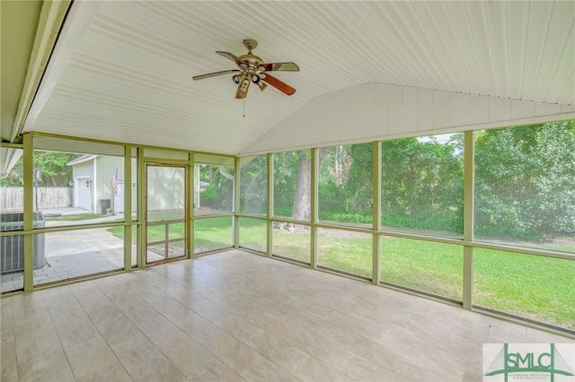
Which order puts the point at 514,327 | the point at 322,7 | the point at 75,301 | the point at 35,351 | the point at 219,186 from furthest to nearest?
the point at 219,186 > the point at 75,301 > the point at 514,327 > the point at 35,351 > the point at 322,7

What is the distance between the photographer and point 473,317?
3.22 meters

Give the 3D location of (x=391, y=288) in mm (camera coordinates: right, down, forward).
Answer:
(1646, 1546, 4137)

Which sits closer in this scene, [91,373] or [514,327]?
[91,373]

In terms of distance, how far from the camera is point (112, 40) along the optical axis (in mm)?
2625

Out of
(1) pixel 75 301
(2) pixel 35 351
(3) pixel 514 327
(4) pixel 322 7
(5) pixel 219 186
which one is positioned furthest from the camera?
(5) pixel 219 186

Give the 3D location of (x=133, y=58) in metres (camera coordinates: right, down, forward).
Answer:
(-1.73, -1.49, 2.93)

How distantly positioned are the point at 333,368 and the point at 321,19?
10.2 ft

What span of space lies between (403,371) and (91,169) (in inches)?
221

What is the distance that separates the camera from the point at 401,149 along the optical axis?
162 inches

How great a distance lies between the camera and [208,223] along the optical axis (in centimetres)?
638

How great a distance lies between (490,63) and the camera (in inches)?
92.8

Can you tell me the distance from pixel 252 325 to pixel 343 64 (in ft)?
11.4

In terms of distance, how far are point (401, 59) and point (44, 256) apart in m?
6.29

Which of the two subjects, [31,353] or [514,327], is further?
[514,327]

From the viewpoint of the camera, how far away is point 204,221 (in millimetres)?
6254

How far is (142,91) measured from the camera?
352cm

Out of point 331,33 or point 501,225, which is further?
point 501,225

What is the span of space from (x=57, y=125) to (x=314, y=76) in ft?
12.7

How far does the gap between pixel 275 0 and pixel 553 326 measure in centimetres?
450

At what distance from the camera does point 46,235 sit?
4.54 m

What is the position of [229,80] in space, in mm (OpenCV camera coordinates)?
(-809, -1549, 3641)

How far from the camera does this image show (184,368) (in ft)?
7.55
